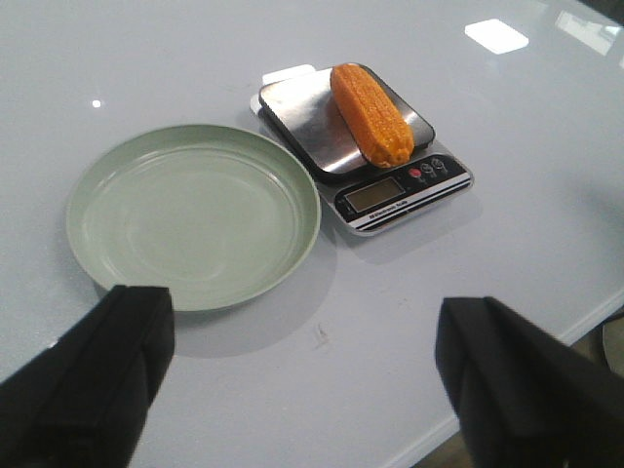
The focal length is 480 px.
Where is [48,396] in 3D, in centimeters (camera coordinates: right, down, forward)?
(-4.0, 2.8, 7.3)

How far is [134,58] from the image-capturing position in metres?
0.559

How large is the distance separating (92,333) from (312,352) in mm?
274

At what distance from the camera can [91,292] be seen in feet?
1.174

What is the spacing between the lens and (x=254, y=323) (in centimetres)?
35.6

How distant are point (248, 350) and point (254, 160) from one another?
182mm

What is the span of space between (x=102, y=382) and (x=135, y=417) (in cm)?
1.2

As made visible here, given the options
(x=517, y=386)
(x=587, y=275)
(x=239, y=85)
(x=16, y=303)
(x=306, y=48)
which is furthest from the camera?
(x=306, y=48)

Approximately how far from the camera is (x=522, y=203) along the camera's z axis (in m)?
0.473

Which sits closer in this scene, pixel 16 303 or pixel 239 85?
pixel 16 303

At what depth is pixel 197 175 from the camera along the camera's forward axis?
17.17 inches

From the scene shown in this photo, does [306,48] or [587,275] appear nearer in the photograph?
[587,275]

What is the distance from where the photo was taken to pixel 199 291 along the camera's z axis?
1.173 feet

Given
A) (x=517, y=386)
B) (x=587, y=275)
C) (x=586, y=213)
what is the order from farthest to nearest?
(x=586, y=213)
(x=587, y=275)
(x=517, y=386)

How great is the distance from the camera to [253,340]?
1.142 feet

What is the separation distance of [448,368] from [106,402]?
2.56 inches

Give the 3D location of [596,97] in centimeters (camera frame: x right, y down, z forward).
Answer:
(36.1, -14.7, 61.5)

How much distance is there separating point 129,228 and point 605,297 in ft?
1.320

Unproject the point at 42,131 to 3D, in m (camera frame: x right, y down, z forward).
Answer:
(-0.260, -0.078, 0.464)

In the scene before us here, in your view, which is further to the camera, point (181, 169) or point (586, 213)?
point (586, 213)

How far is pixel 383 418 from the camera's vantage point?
0.323m

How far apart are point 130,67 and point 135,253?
0.269m

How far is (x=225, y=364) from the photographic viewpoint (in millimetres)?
335
